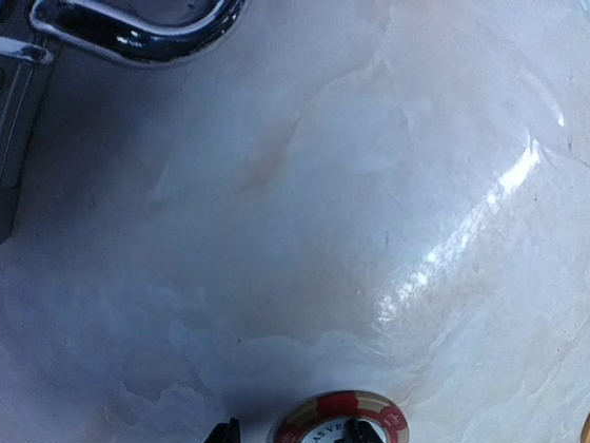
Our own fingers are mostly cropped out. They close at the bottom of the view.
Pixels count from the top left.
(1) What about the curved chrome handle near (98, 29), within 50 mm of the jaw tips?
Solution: no
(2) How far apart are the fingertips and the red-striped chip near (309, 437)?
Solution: 0.5 cm in a straight line.
